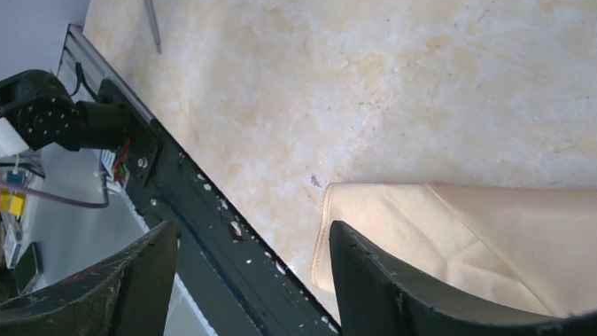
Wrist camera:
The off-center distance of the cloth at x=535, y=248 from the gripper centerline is 0.155 m right.
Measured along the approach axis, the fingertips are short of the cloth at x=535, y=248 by 0.024 m.
